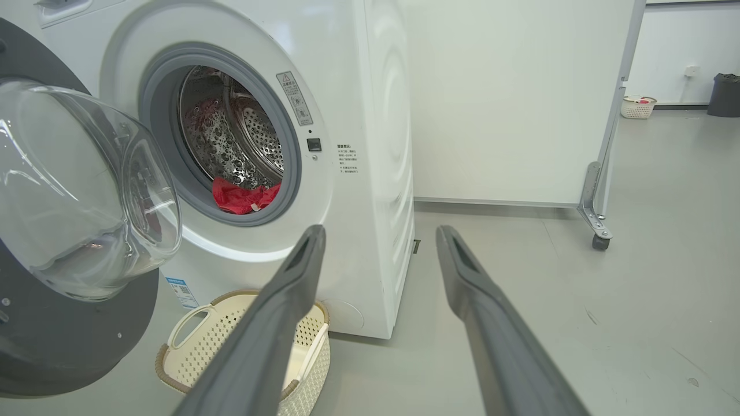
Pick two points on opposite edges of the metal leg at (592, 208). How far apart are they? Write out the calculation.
Real size: about 24.6 cm
Opposite edges: (587, 171), (599, 249)
Apparent size = sqrt((599 - 587)^2 + (249 - 171)^2) = 79 px
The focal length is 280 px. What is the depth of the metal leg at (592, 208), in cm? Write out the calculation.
Distance = focal length * real size / apparent size = 280 * 24.6 / 79 = 87.2 cm
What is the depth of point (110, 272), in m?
0.34
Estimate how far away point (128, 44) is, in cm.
43.4
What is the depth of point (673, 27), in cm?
178.9
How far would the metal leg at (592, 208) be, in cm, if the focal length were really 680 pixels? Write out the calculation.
Distance = focal length * real size / apparent size = 680 * 24.6 / 79 = 211.7 cm
